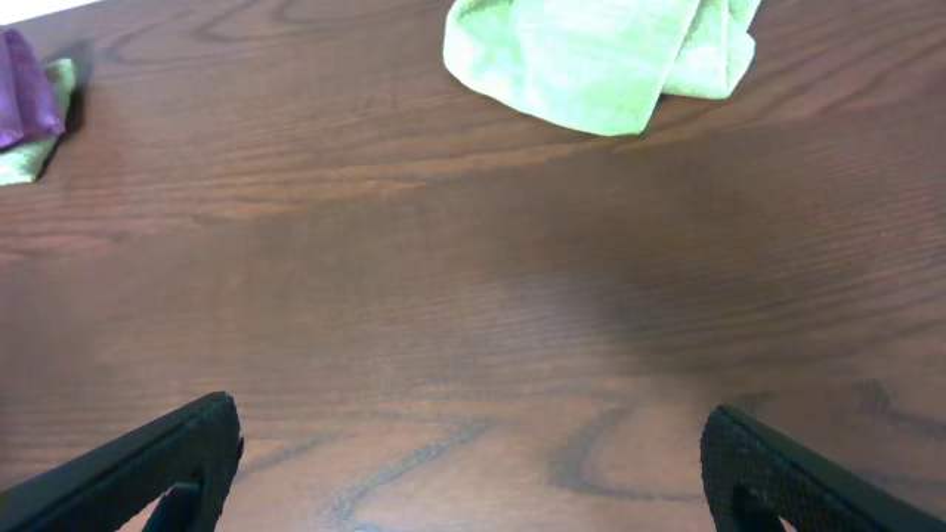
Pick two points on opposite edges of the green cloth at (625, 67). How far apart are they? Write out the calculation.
Physical size ~ 22.3 cm
Edge pixels: (448, 67), (747, 67)
Size in pixels = 747 - 448 = 299 px
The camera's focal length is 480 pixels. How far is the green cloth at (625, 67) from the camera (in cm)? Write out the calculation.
Depth = focal length * physical size / size in pixels = 480 * 22.3 / 299 = 35.8 cm
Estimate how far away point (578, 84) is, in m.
0.360
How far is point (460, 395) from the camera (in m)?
0.301
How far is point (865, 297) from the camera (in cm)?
27.7
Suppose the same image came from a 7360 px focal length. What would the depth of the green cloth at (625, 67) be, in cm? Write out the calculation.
Depth = focal length * physical size / size in pixels = 7360 * 22.3 / 299 = 548.9 cm
